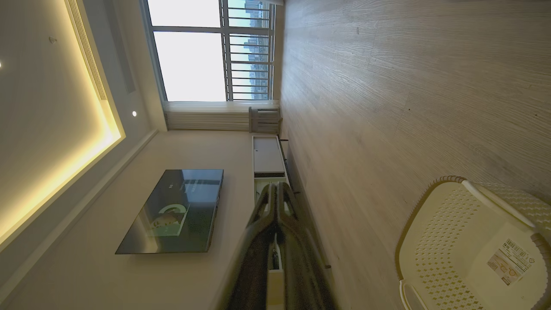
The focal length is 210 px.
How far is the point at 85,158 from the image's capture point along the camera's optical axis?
8.925 ft

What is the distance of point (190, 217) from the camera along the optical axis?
2.011m

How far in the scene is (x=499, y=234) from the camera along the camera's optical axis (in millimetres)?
404

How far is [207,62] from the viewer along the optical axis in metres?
4.067

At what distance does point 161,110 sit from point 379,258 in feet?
14.102

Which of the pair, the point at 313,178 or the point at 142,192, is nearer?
the point at 313,178

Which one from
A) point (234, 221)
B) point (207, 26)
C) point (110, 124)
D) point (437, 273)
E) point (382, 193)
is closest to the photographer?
point (437, 273)

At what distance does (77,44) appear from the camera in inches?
107.69

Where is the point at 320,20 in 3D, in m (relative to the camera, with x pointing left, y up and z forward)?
(-0.328, 0.972, 1.522)

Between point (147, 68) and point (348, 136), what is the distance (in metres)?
4.024

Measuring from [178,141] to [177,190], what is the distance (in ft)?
5.182

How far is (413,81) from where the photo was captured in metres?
0.650

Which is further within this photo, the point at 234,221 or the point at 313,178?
the point at 234,221

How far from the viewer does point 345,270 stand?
3.999ft

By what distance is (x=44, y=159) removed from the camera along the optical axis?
2205 mm

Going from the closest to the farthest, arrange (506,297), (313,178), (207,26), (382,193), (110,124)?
(506,297), (382,193), (313,178), (110,124), (207,26)

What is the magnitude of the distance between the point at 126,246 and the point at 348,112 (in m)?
1.974

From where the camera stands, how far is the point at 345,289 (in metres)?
1.231

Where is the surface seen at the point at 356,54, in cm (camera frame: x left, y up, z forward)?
(-38.7, 47.8, 100.9)

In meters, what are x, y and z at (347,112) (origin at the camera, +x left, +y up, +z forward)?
(-0.384, 0.228, 1.132)

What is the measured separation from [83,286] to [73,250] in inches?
17.77

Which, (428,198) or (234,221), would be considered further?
(234,221)

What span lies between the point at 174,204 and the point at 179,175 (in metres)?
0.535
